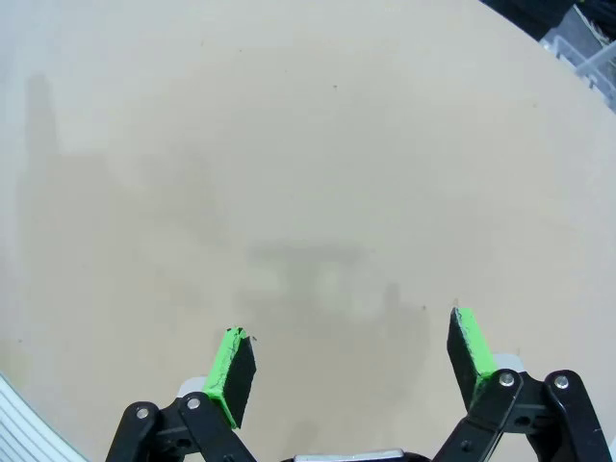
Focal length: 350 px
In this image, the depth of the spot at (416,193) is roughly 25.5 cm.
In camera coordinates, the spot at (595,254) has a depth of 25.8 cm.
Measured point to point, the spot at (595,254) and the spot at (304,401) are 30.1 cm apart.
